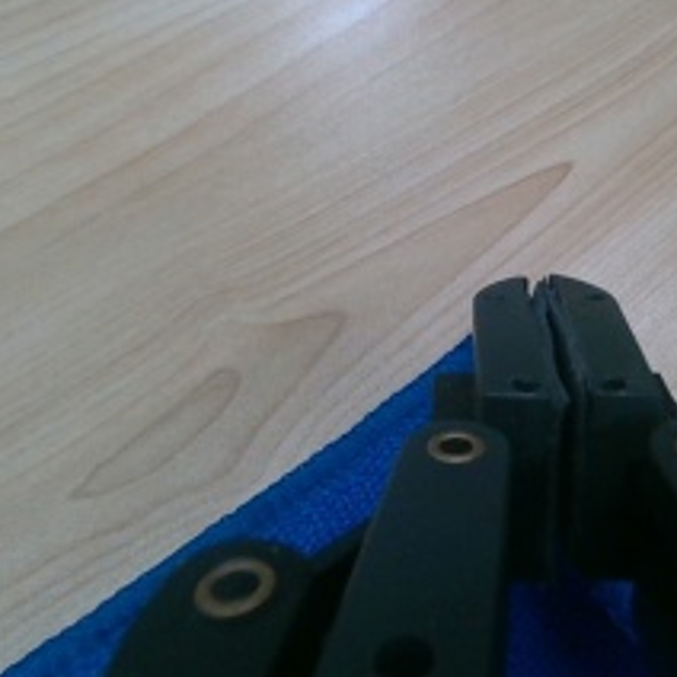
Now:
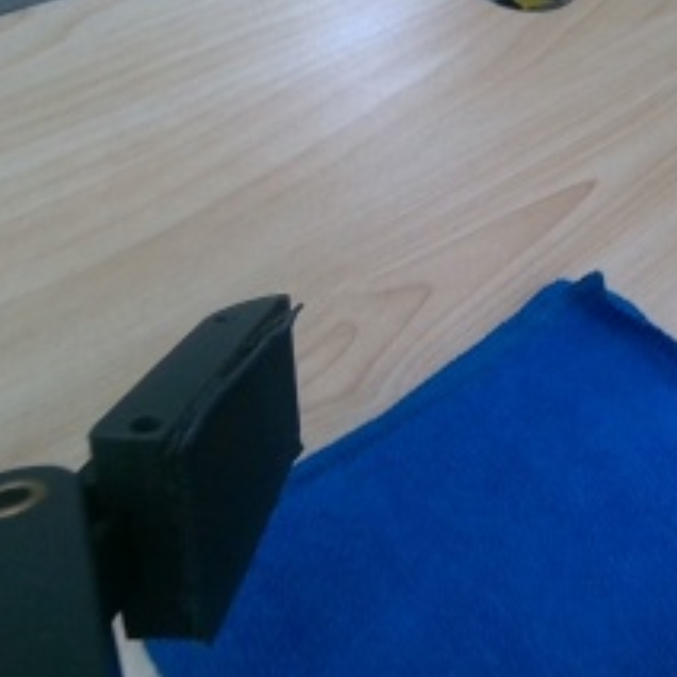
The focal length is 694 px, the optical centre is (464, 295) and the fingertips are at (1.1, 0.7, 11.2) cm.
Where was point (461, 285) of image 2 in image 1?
[387, 312]
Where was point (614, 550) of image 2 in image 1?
out of view
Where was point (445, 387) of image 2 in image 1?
[325, 469]
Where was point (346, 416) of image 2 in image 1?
[210, 512]
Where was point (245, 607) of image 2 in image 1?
out of view
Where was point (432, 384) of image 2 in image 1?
[313, 465]
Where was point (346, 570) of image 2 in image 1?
out of view
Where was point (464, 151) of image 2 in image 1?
[401, 124]
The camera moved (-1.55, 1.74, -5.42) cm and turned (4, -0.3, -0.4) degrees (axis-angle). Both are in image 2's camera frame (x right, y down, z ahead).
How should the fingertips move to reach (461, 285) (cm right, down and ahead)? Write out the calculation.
In image 1: (387, 312)
Lens distortion: small
Corrected for the turn = (387, 312) rotated by (-4, 0.3, 0.4) degrees = (390, 360)
Disparity in y = 360 - 285 = 75 px
Pixels from centre = 360 - 295 = 65 px
Depth = (focal length · move down - pixels from centre · move ahead) / disparity = (694 · 1.74 - 65 · (-5.42)) / 75 = (1207.56 - (-352.3)) / 75 = 1559.86 / 75 = 20.8 cm
Right of the camera = (x - centre x) · depth / focal length = (461 - 464) · 20.8 / 694 = -0.1 cm
Down from the camera = (y - centre y) · depth / focal length = (285 - 295) · 20.8 / 694 = -0.3 cm
Offset = (right, down, depth) - fingertips = (-0.1, -0.3, 20.8) - (1.1, 0.7, 11.2) = (-1.2, -1.0, 9.6) cm
Is that point where the fingertips would close? no
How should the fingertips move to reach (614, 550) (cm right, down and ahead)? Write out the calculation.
In image 1: out of view, so can't triangulate
Depth ≈ 16.5 cm
Right of the camera = (x - centre x) · depth / focal length = (614 - 464) · 16.5 / 694 = 3.6 cm
Down from the camera = (y - centre y) · depth / focal length = (550 - 295) · 16.5 / 694 = 6.1 cm
Offset = (right, down, depth) - fingertips = (3.6, 6.1, 16.5) - (1.1, 0.7, 11.2) = (2.5, 5.4, 5.3) cm
Is that point where the fingertips would close? no
